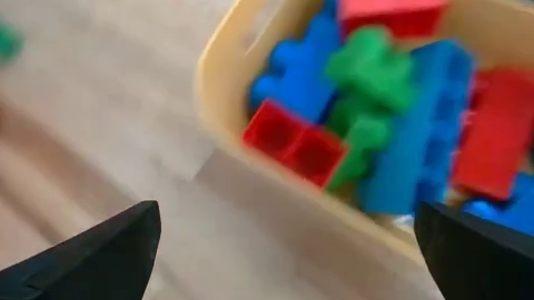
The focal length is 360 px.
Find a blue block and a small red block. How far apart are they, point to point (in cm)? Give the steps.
Blue block: pixel (407, 180), depth ~ 23.7 cm
Small red block: pixel (511, 89), depth ~ 26.0 cm
Difference in the image plane ~ 10.7 cm
Depth difference = 26.0 - 23.7 = 2.3 cm
Straight-line distance = sqrt(difference in the image plane**2 + depth difference**2) = sqrt(10.7**2 + 2.3**2) = 10.9 cm
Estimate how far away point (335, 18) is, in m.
0.27
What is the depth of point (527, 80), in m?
0.26
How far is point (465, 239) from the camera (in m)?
0.08
